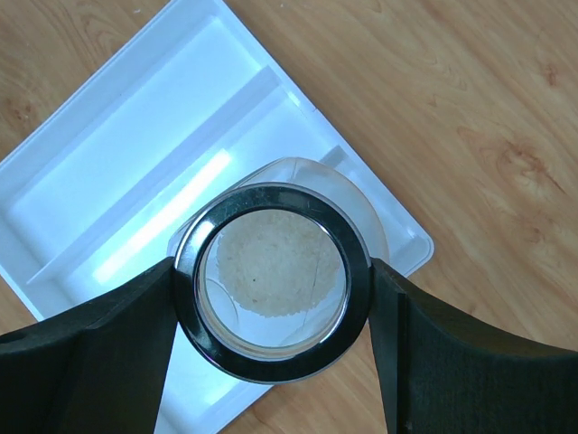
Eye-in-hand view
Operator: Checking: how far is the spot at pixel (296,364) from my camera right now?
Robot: 13 cm
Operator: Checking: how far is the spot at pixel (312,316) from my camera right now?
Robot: 14 cm
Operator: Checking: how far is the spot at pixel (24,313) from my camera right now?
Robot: 34 cm
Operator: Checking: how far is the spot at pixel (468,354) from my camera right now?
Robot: 6 cm
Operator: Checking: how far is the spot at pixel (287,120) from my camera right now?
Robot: 32 cm
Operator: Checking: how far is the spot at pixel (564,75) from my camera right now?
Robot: 30 cm
